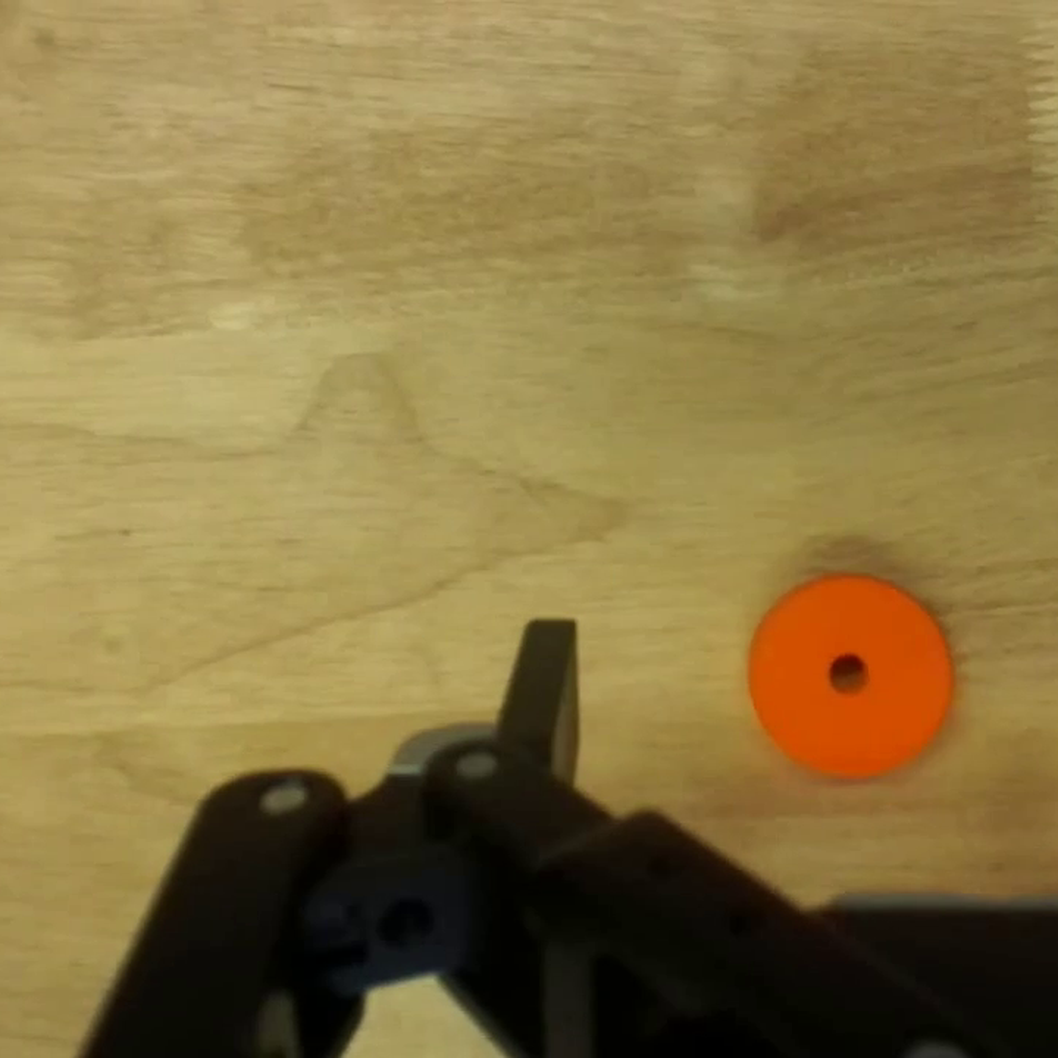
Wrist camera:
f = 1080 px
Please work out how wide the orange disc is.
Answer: 1.5 in
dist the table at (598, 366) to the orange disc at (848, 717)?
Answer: 3.3 in
